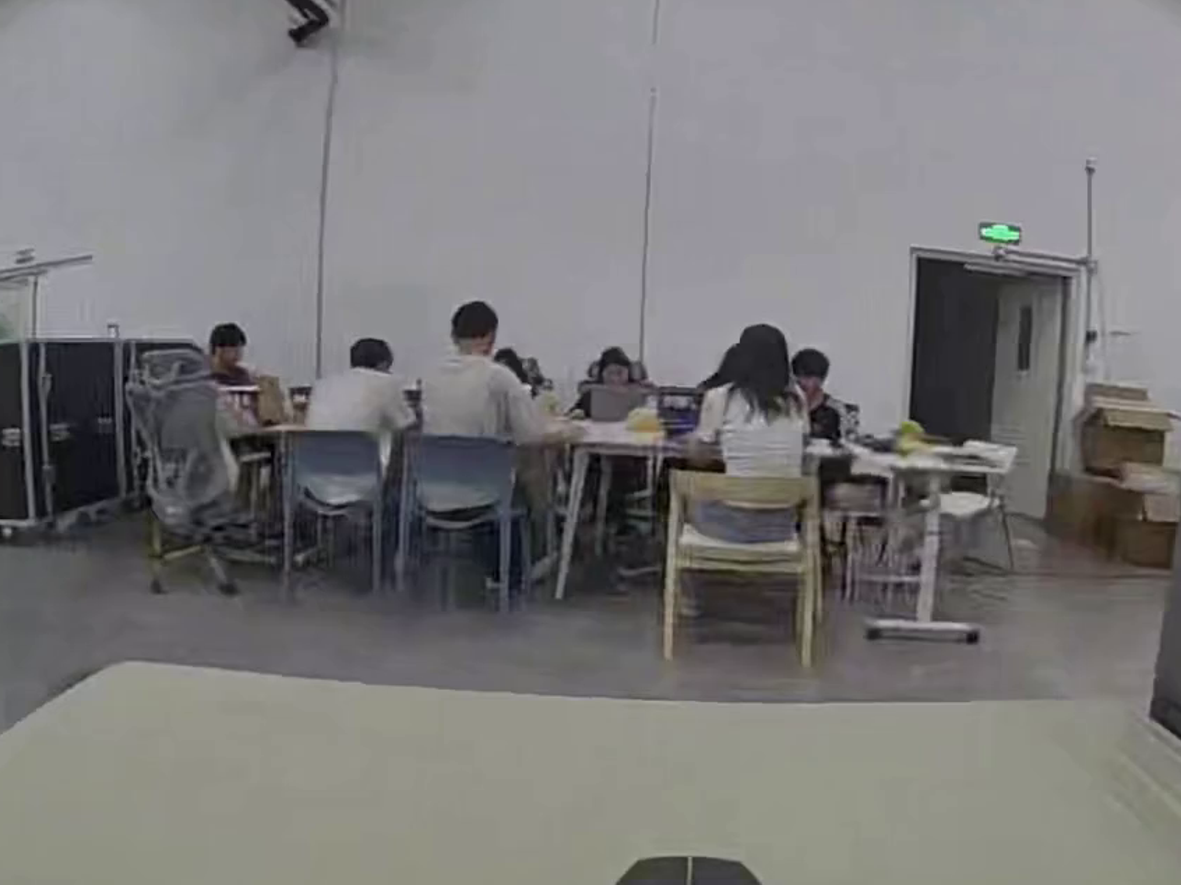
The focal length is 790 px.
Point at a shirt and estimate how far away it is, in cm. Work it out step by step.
Location: (476, 399)
Edges: (421, 393), (535, 400)
Size in the image = √((535 - 421)² + (400 - 393)²) = 114 px
Actual size ≈ 46.6 cm
Distance = focal length · actual size / size in the image = 790 · 46.6 / 114 = 322.9 cm
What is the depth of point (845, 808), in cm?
100.8
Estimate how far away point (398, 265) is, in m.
5.558
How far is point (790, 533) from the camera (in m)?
2.949
